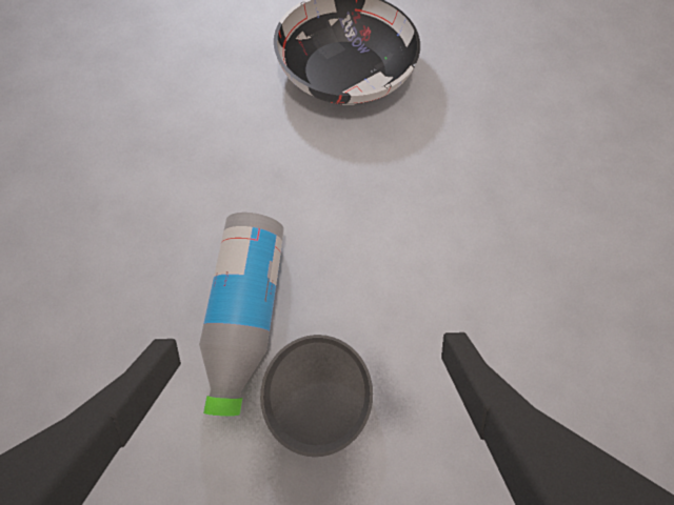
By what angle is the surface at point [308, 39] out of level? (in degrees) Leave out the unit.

42

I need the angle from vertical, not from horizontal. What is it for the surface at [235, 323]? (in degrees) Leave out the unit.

78

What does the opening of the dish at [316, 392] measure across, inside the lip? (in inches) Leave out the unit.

4

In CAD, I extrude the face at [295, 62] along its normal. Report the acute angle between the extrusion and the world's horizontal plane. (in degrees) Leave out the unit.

48

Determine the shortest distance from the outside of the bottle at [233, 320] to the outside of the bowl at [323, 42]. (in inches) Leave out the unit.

7

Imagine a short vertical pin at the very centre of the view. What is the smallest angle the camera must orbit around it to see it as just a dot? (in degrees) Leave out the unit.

21

